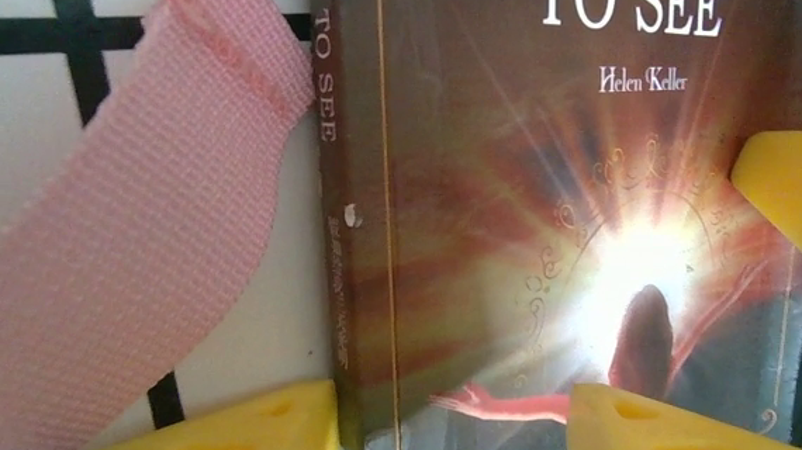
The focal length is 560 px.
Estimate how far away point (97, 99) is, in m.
0.069
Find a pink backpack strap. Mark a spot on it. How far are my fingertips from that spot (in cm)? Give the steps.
Where the fingertips would meet: at (455, 406), depth ≈ 9.4 cm
Pink backpack strap: at (128, 245), depth ≈ 7.1 cm
Ahead = object depth - fingertip depth = 7.1 - 9.4 = -2.3 cm
Right of the fingertips ≈ -4.2 cm
Down from the fingertips ≈ -2.9 cm
Total distance = √(ahead² + right² + down²) = √((-2.3)² + (-4.2)² + (-2.9)²) = 5.6 cm
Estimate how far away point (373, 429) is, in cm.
8.8
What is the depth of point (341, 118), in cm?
7.7
